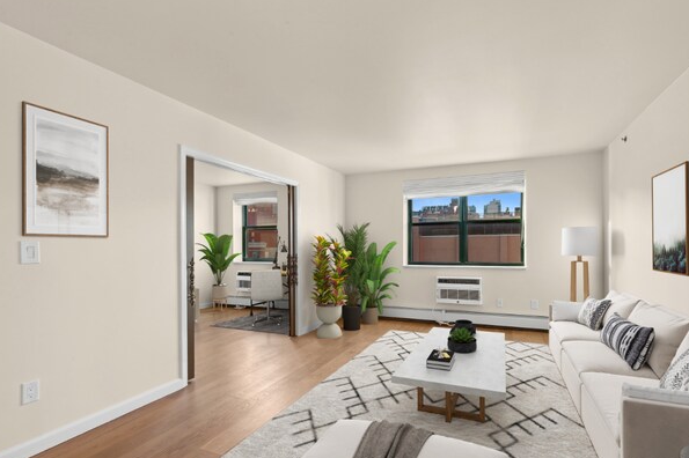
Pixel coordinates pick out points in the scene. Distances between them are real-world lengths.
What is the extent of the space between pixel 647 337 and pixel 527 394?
100 cm

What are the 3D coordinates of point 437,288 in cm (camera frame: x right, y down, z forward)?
(148, 95, 577)

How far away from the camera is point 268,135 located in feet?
14.0

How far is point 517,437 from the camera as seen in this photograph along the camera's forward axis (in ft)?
7.65

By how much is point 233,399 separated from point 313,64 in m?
2.68

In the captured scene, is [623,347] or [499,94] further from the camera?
[499,94]

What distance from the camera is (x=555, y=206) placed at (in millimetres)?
5172

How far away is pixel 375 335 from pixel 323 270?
3.80 ft

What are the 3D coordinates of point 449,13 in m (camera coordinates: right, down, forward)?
(0.57, -1.17, 1.96)

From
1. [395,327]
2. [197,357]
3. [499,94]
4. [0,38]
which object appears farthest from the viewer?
[395,327]

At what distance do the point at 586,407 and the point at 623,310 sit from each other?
4.30 feet

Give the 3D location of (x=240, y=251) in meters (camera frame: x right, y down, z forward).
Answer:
(-2.19, 0.48, 7.77)

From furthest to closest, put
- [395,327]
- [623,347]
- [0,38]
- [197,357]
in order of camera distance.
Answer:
[395,327], [197,357], [623,347], [0,38]

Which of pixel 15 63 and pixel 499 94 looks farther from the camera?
pixel 499 94

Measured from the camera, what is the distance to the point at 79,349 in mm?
2501

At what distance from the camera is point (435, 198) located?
20.0 feet

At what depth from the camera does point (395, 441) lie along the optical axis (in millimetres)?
1563

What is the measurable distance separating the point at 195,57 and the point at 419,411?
2.98 m

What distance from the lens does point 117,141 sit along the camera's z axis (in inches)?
109

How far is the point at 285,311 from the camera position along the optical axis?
6.76m

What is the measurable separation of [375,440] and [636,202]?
12.0 feet

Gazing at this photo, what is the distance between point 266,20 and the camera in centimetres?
206

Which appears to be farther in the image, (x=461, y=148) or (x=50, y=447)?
(x=461, y=148)
